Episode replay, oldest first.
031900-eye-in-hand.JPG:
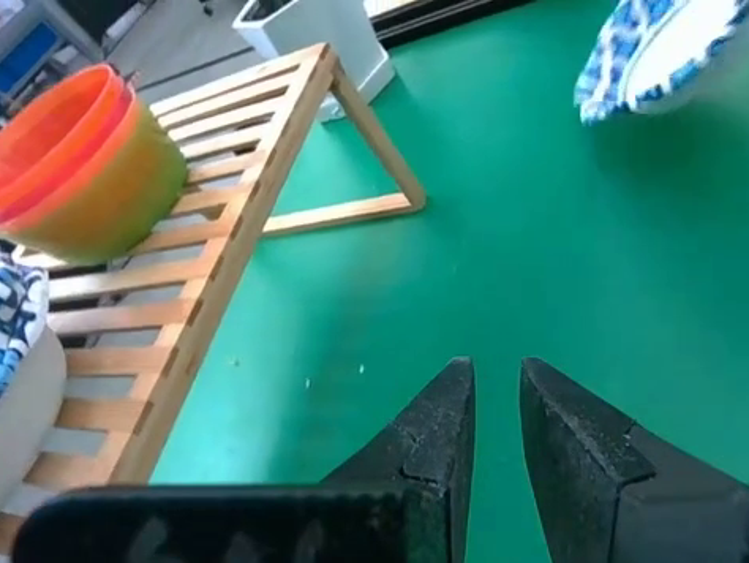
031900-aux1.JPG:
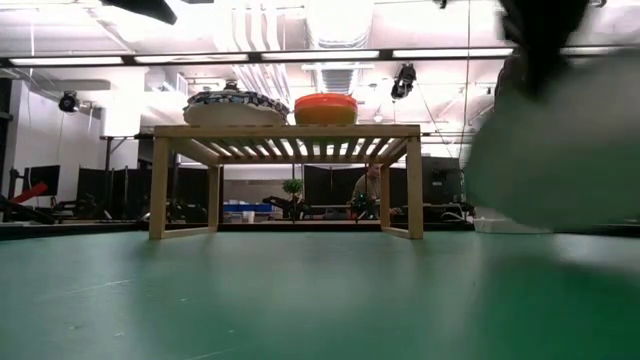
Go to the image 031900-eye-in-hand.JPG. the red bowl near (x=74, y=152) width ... 105 mm
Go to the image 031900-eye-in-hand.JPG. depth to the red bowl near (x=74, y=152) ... 270 mm
